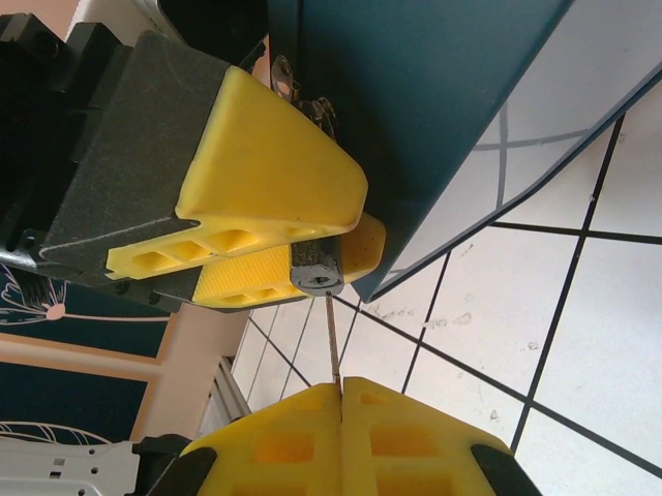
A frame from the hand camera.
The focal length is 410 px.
What distance separates the box at pixel 414,103 from the camera? Measure in centimeters. Reply in plain English. The estimated depth of the box at pixel 414,103 from the camera is 8.9 centimeters.
How far off is the spot at 308,363 from whoever took this picture? Measure in centimeters. Reply in plain English. In this image, the depth of the spot at 308,363 is roughly 46.1 centimeters.
Estimate depth: the spot at 46,47. Measure in centimeters. Reply in plain English. The distance between the lens and the spot at 46,47 is 10.7 centimeters.
From this vantage point, how far off is the spot at 33,107? Measure in centimeters. Reply in plain English. From the look of it, the spot at 33,107 is 10.3 centimeters from the camera.
From the camera, how far is the padlock at pixel 316,270? Measure in centimeters. Reply in plain English. The padlock at pixel 316,270 has a depth from the camera of 10.7 centimeters.
